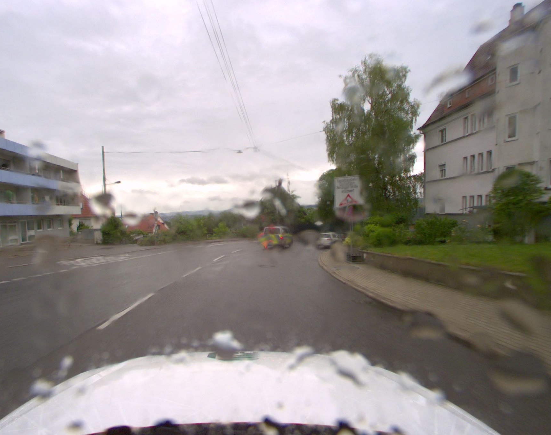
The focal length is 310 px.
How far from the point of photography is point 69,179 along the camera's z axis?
120 feet

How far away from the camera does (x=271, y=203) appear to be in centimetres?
5009

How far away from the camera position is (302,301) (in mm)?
7165

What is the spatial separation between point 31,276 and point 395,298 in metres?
12.1

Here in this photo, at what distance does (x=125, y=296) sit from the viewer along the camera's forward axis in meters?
7.23

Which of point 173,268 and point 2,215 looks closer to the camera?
point 173,268

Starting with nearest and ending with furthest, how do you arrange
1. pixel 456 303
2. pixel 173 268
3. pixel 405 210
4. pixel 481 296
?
pixel 456 303 < pixel 481 296 < pixel 173 268 < pixel 405 210

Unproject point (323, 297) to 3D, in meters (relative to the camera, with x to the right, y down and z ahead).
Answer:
(1.09, 1.91, 7.63)

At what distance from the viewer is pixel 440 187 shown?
29.8 m

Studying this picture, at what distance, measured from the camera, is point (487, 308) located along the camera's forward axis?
5931 mm

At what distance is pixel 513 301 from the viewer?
20.5 ft

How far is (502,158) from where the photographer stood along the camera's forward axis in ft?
68.9

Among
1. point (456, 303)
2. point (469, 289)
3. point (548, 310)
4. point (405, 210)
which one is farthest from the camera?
point (405, 210)

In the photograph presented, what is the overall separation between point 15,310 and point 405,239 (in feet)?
49.4

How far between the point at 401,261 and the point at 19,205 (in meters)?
32.6

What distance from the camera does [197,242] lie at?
32.5 m

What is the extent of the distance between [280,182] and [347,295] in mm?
48909

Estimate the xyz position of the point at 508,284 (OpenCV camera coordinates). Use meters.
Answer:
(4.17, 1.22, 6.36)

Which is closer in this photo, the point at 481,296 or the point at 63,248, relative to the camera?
the point at 481,296

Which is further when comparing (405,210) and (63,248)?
(405,210)

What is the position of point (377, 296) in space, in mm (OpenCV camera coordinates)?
(2233, 1780, 7369)

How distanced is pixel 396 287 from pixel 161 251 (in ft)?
62.7

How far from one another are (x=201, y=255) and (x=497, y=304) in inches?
650
